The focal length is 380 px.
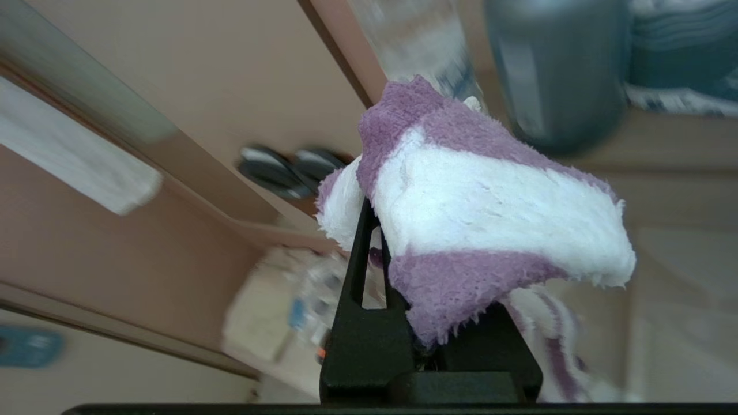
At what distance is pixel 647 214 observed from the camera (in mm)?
470

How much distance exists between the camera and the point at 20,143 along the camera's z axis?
24.28 inches

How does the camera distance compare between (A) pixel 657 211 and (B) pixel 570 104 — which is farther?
(A) pixel 657 211

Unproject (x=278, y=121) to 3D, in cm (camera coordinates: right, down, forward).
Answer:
(-13.6, -13.5, 55.4)

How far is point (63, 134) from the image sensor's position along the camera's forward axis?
2.091 ft

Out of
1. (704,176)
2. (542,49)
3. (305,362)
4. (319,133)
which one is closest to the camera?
(542,49)

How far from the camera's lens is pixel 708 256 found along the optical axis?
0.43 metres

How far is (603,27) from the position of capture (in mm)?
187

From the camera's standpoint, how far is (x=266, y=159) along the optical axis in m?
0.62

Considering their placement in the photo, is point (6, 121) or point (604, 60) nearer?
point (604, 60)

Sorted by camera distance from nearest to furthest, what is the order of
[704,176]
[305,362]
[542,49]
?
[542,49]
[704,176]
[305,362]

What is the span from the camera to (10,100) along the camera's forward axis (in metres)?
0.59

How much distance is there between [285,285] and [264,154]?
561 millimetres

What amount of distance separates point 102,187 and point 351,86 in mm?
567

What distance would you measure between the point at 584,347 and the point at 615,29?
424 millimetres

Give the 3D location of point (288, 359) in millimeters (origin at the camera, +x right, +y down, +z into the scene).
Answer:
(-211, 383, 963)

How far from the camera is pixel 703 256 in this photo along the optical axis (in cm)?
43.0

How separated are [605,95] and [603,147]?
49mm

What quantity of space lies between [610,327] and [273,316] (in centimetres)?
81.7

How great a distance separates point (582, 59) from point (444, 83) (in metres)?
0.09

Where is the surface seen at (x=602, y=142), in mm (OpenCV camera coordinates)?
(157, -47, 252)

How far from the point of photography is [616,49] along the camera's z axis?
201 mm

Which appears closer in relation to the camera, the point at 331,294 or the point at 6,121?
the point at 6,121
